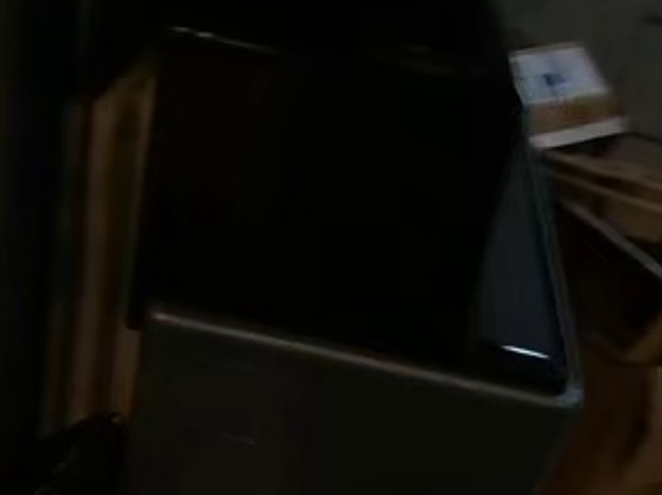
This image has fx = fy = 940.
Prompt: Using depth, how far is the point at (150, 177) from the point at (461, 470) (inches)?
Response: 2.0

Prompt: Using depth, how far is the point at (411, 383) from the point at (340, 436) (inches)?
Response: 0.4

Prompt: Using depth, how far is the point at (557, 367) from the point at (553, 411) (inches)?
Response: 0.2

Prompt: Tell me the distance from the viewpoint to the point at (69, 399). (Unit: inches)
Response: 4.9

